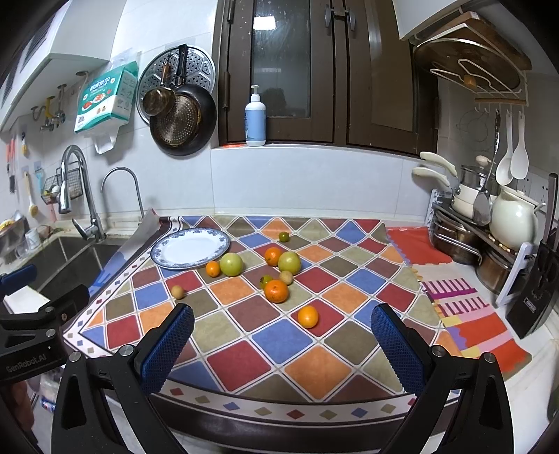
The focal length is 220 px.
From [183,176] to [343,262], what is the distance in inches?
20.90

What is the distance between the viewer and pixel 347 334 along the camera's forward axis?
1.000 feet

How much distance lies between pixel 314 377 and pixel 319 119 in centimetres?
65.3

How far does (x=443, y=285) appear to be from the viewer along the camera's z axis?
1.302ft

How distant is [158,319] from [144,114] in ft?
2.03

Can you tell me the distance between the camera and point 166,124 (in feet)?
1.60

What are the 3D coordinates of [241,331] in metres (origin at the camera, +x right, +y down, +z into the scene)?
(-0.063, 0.142, 0.309)

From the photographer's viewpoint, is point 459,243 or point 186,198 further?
point 186,198

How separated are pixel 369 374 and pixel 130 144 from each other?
2.873 feet

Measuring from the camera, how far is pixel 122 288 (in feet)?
1.22

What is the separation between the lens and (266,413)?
0.620 feet

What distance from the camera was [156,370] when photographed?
63 mm

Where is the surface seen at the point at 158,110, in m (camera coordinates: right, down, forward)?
(-0.340, -0.352, 0.436)

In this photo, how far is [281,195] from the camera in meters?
0.63

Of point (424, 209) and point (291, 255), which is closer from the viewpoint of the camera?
point (291, 255)

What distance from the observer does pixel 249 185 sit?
2.030 feet

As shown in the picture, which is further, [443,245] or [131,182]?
[131,182]

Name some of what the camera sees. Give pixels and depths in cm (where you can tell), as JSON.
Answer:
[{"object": "knife block", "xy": [540, 279]}, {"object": "white kettle", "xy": [514, 218]}, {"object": "blue-rimmed white plate", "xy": [190, 247], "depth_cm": 54.1}]
